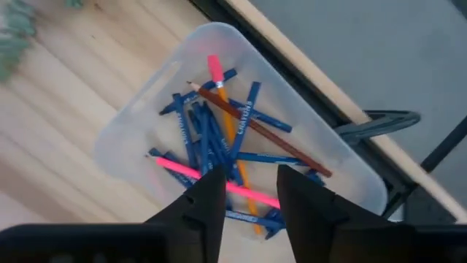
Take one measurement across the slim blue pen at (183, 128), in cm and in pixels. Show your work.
Physical size ~ 7.8 cm
Opposite edges: (175, 93), (194, 169)
Size in pixels = sqrt((194 - 175)**2 + (169 - 93)**2) = 78 px
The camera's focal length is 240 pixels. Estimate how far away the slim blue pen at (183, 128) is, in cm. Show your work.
Distance = focal length * physical size / size in pixels = 240 * 7.8 / 78 = 24.0 cm
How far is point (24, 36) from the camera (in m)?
0.23
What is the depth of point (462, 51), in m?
1.17
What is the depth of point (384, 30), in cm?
113.2
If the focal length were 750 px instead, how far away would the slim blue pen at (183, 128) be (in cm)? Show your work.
Distance = focal length * physical size / size in pixels = 750 * 7.8 / 78 = 75.0 cm
